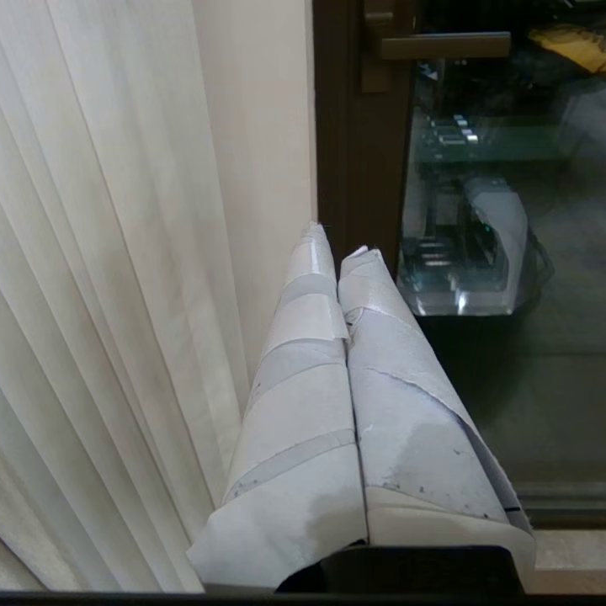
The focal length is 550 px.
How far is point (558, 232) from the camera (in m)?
0.70
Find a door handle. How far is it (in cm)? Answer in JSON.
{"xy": [394, 45], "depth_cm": 49.4}
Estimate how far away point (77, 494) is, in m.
0.64
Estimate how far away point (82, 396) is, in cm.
52.7
